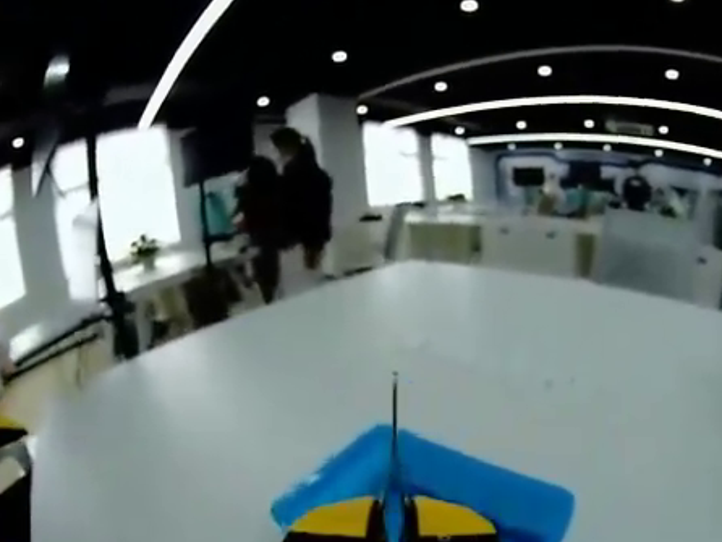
**What's nearer the camera in this picture, the surface at <445, 104> or the container at <515, 508>?**
The container at <515, 508>

**whether the surface at <428, 110> is farther from the viewer than the surface at <522, 389>**
Yep

**how far is it the container at <515, 508> to the surface at <350, 159>**
4.620 metres

**Am I right that the surface at <350, 159> is closer to the camera than the surface at <347, 392>, or not?**
Nope

**distance camera the surface at <114, 296>**
0.714 metres

**Depth to the surface at <674, 359>, please.**
0.356 metres

**Work out how far the surface at <445, 104> is from the surface at <347, 392>.**
5.504 metres

